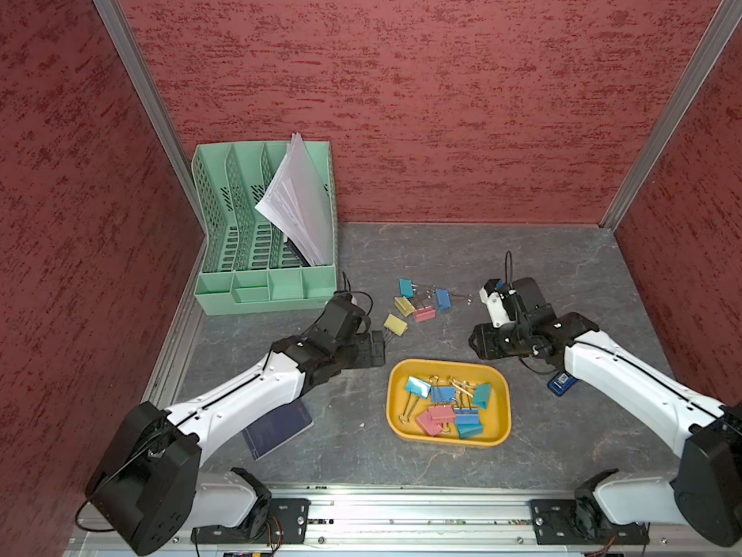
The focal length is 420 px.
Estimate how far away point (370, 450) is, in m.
0.836
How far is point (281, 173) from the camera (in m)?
0.933
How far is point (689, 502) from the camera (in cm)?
45.4
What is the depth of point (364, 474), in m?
0.808
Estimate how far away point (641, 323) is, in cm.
103.4
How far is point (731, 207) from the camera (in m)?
0.825
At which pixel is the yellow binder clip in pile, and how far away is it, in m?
(402, 304), 1.040 m
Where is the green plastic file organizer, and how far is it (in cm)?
(267, 208), 89.8 cm
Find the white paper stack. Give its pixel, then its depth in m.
(299, 202), 0.961 m
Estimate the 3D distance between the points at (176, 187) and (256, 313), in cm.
40.3
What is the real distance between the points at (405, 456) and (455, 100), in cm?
78.3
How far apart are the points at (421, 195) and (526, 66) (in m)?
0.424
